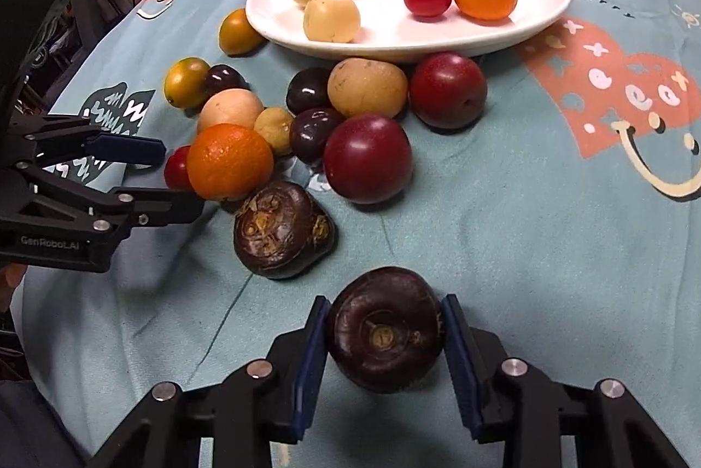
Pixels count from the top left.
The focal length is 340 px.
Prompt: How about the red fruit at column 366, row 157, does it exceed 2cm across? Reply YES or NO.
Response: YES

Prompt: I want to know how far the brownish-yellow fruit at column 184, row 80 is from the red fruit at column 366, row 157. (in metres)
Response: Around 0.161m

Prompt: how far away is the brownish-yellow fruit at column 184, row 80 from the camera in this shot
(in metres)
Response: Around 0.189m

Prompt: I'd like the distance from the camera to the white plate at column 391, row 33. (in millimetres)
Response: Around 201mm

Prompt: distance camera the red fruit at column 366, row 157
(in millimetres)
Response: Around 134mm

